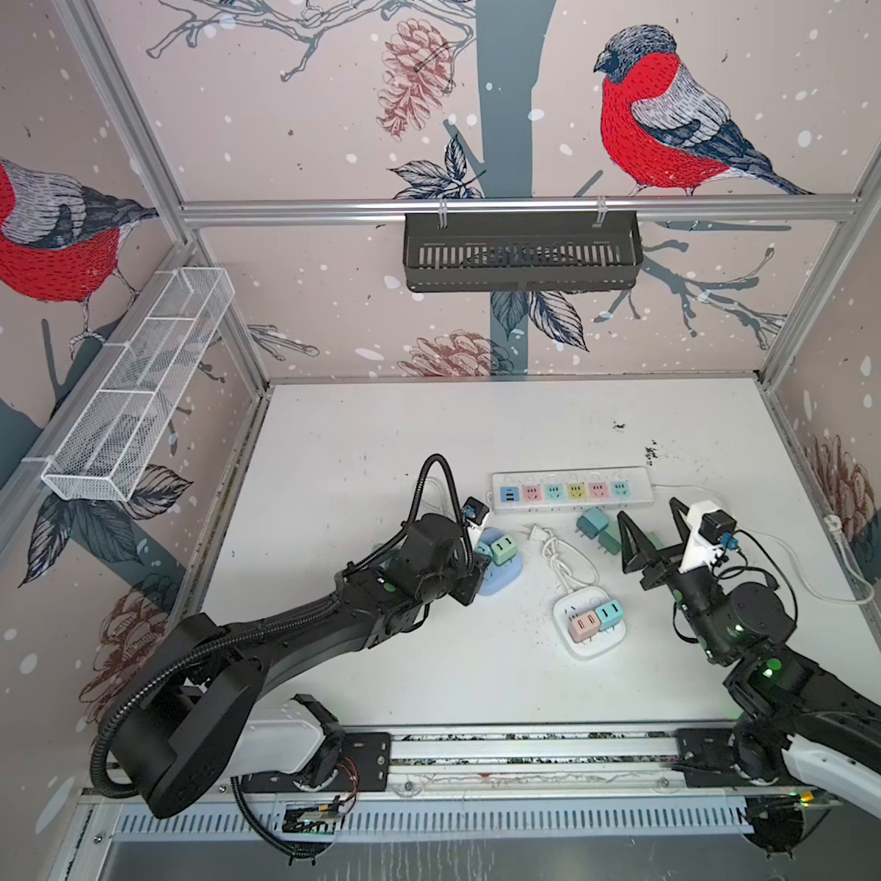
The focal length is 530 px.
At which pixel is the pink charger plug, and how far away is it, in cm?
(584, 627), 79.9 cm
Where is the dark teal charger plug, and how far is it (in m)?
(592, 523), 0.964 m
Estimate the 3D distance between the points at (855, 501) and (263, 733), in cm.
102.0
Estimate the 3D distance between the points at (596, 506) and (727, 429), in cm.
37.4
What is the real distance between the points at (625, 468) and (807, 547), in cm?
34.3
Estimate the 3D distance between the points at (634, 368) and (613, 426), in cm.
20.2
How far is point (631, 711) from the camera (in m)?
0.80
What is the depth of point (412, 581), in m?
0.67
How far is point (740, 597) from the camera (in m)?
0.58
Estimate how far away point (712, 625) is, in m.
0.62
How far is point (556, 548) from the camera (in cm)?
94.7
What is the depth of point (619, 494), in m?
1.00
